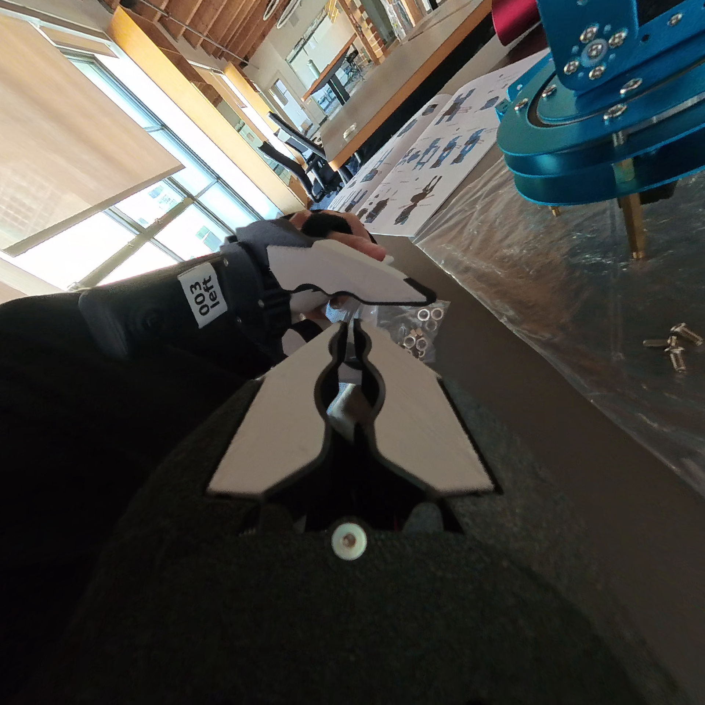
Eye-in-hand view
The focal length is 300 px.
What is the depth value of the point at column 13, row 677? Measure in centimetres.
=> 14.4 cm
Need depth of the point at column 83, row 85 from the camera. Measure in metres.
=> 2.520 m
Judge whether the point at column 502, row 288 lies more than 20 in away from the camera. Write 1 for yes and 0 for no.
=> 0
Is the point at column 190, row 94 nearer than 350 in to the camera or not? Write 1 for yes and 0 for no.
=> 1
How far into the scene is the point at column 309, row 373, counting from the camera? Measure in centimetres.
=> 9.7 cm
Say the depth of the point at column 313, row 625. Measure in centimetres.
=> 4.2 cm
